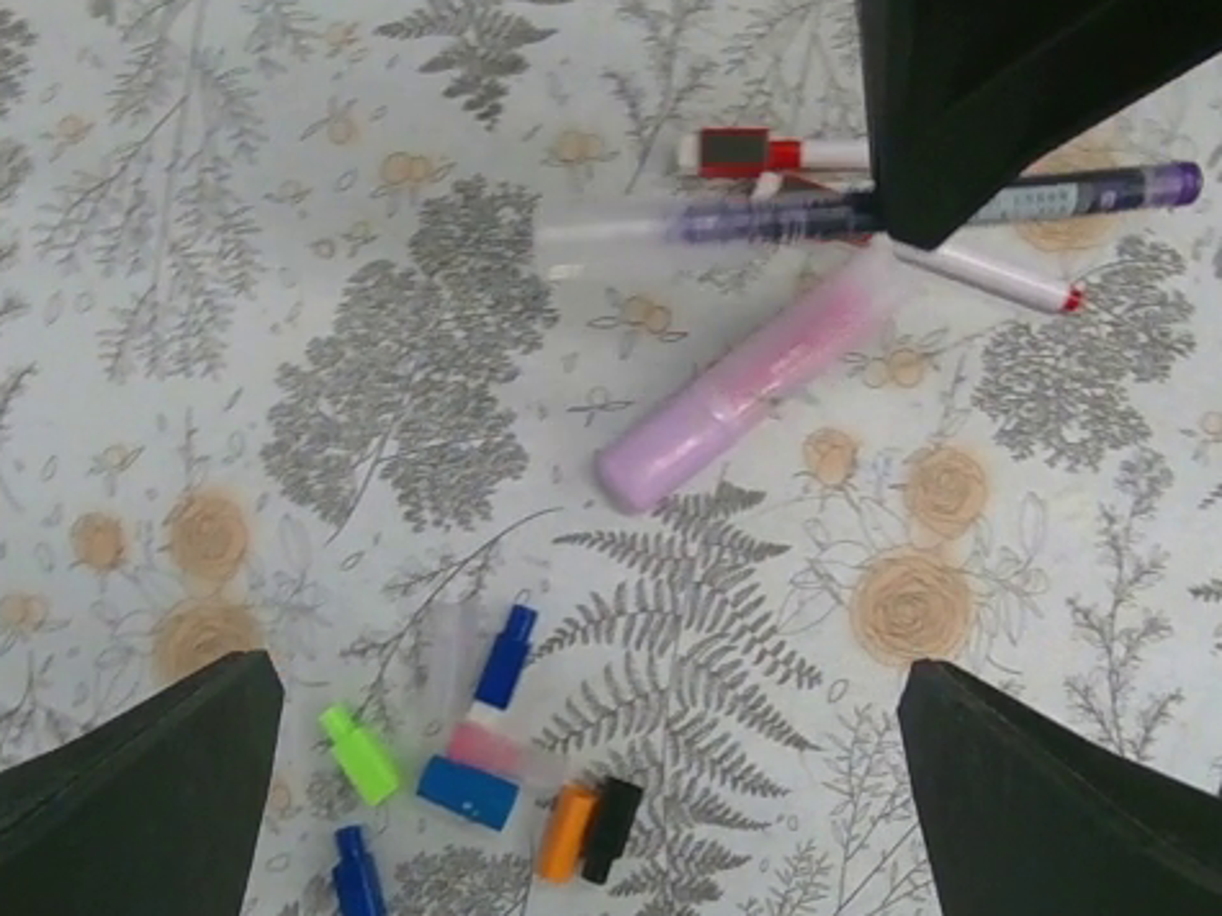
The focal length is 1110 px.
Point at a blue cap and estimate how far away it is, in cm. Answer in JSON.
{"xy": [510, 649], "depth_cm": 36.2}
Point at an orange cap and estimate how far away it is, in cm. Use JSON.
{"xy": [577, 798], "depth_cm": 36.0}
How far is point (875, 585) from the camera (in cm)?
36.6
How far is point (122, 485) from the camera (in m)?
0.381
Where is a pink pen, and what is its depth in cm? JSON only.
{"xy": [706, 418], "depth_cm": 35.3}
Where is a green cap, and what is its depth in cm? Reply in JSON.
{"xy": [358, 752], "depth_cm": 36.3}
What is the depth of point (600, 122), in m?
0.374
